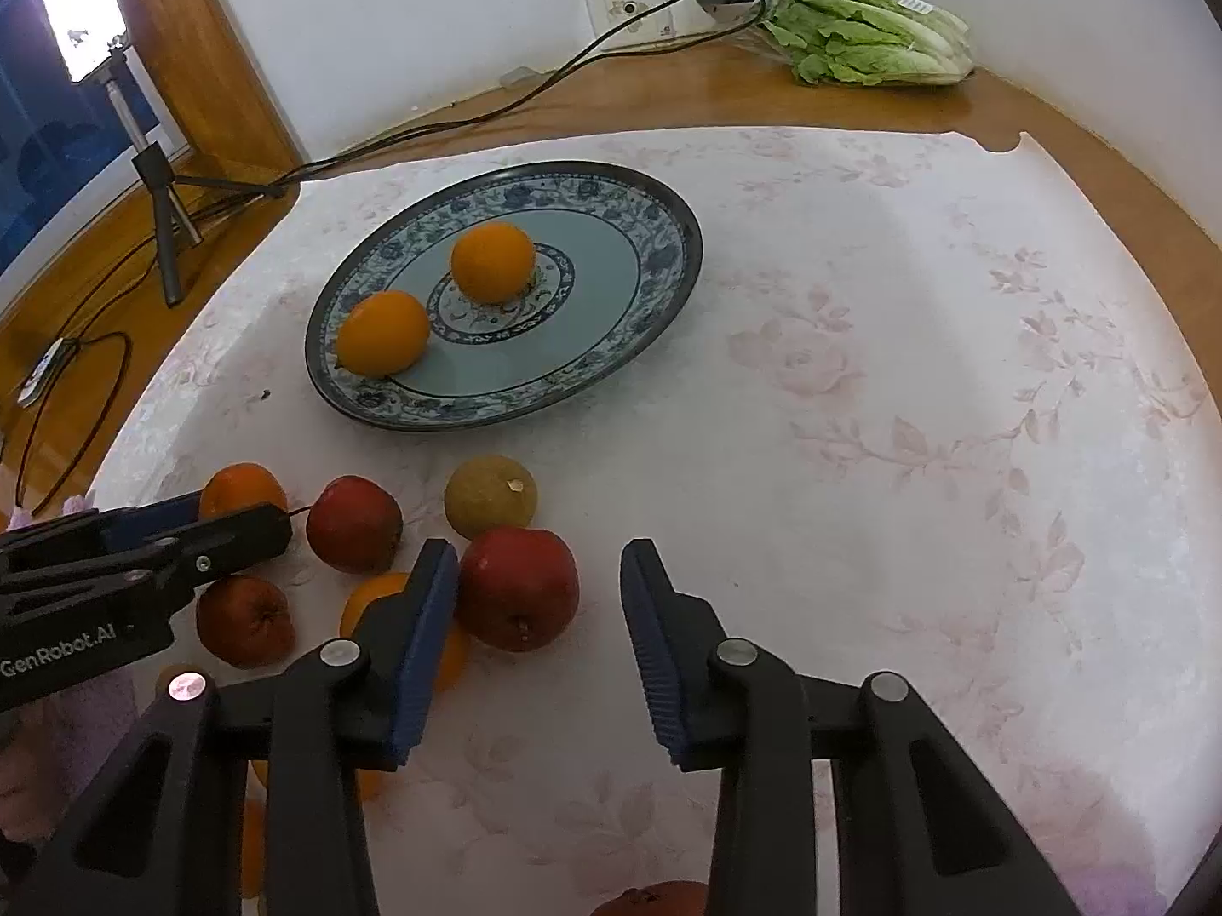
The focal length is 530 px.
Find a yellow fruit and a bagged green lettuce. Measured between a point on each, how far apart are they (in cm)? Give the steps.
Yellow fruit: at (496, 256), depth ~ 19.9 cm
Bagged green lettuce: at (836, 33), depth ~ 29.4 cm
Offset in the image plane ~ 36.8 cm
Depth offset = 29.4 - 19.9 = 9.5 cm
Straight-line distance = sqrt(offset in the image plane**2 + depth offset**2) = sqrt(36.8**2 + 9.5**2) = 38.0 cm
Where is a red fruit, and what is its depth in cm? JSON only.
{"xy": [519, 579], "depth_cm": 11.7}
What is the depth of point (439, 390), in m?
0.195
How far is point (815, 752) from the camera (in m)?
0.062
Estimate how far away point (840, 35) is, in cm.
29.2
